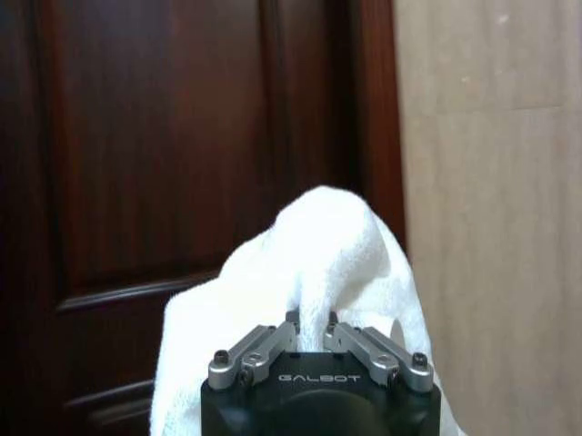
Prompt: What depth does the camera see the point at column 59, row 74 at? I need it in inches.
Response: I'd estimate 21.8 in.

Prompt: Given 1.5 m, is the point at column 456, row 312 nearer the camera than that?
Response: Yes

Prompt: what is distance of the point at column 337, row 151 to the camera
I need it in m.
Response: Roughly 0.645 m from the viewpoint.

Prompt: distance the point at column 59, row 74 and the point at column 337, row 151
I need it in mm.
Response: Estimated: 553 mm.

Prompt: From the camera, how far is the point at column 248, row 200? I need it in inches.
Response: It's about 24.5 in away.

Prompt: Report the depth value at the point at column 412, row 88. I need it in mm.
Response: 578 mm or so.

